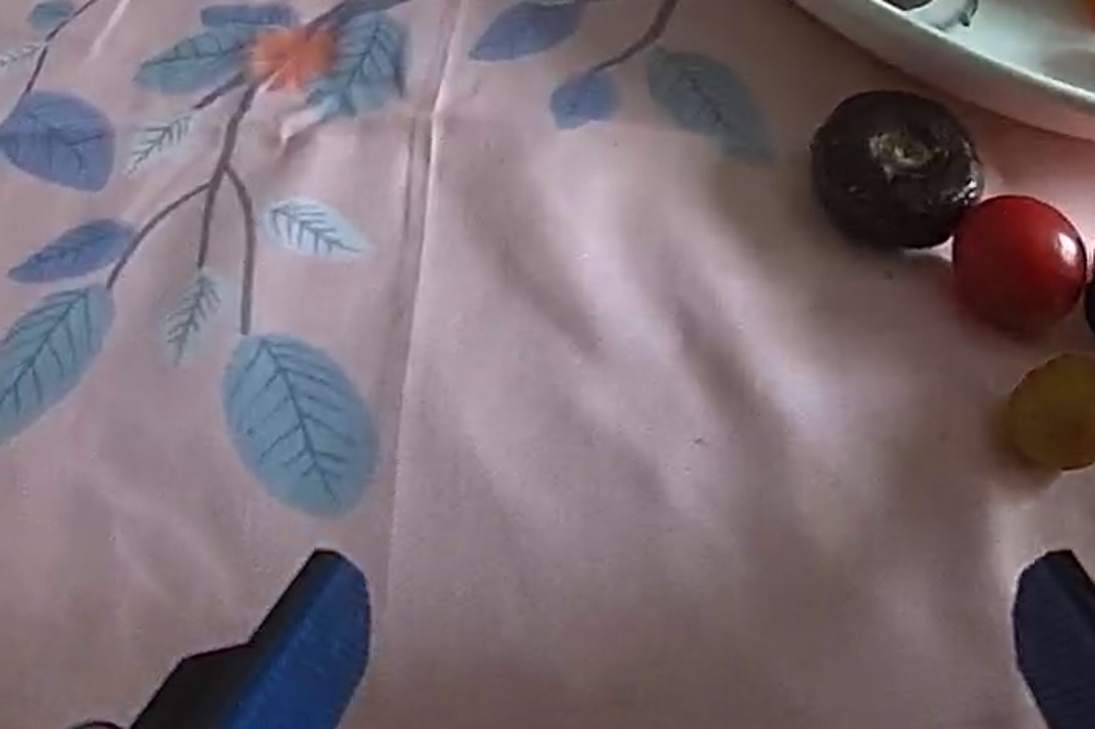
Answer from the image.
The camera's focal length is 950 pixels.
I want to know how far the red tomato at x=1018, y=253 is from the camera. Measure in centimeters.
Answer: about 19.5 centimeters
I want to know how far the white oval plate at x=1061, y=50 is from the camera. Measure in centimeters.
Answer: about 26.8 centimeters
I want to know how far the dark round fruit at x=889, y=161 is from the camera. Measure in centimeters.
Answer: about 21.2 centimeters
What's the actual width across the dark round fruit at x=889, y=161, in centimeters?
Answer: about 4.0 centimeters
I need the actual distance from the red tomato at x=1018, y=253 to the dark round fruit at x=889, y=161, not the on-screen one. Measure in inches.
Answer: about 1.4 inches
